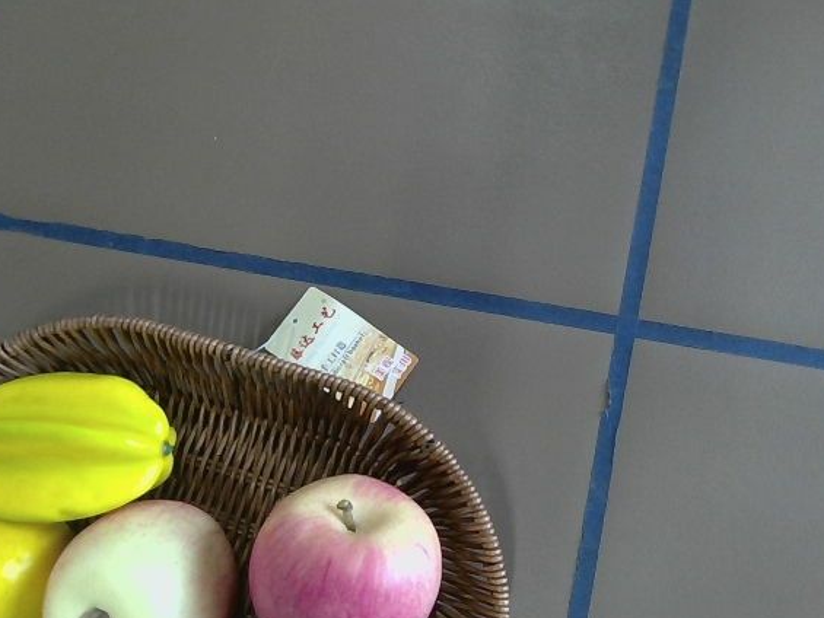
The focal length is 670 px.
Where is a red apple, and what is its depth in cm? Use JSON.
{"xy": [347, 560], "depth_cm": 26.9}
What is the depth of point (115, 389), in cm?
32.1
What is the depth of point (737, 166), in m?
0.352
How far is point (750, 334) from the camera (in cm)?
34.6
